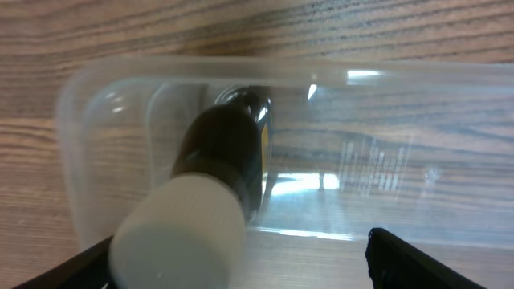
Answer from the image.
(1) The container at x=391, y=160 — how far ahead of the fingertips along the approach axis?
A) 7.5 cm
B) 13.8 cm
C) 4.1 cm
Solution: A) 7.5 cm
(2) The gripper needs to line up with the container at x=391, y=160; what side-to-side move does that take?
A) left 8.6 cm
B) right 8.6 cm
Solution: B) right 8.6 cm
(3) Relative to the gripper, is the white cap at x=179, y=239 on the left?
A) Yes
B) No
Solution: A) Yes
